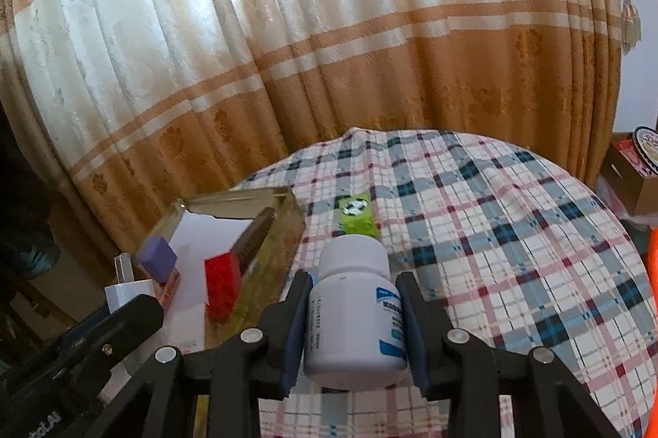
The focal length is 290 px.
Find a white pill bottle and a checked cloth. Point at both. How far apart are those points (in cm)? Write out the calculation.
White pill bottle: at (354, 350), depth ≈ 7.9 cm
Checked cloth: at (500, 236), depth ≈ 24.8 cm
Difference in the image plane ≈ 13.9 cm
Depth difference = 24.8 - 7.9 = 16.9 cm
Straight-line distance = √(difference in the image plane² + depth difference²) = √(13.9² + 16.9²) = 21.9 cm
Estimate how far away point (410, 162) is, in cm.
38.4
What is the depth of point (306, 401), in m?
0.179
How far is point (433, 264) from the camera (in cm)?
25.2
